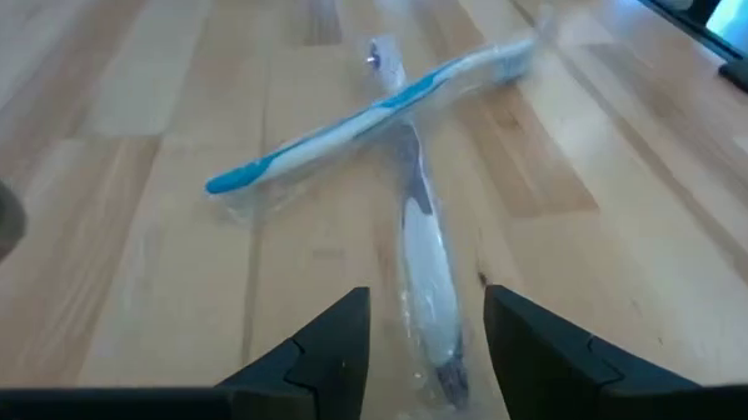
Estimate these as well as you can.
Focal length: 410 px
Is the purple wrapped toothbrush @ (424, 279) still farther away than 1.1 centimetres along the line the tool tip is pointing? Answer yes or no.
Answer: Yes.
